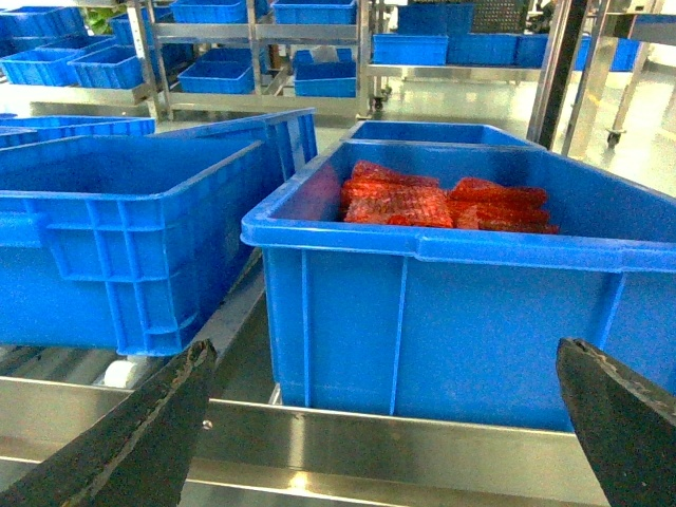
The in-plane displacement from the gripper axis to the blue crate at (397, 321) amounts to 26 millimeters right and 116 millimeters down.
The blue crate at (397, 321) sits 201 millimeters from the gripper's fingertips.
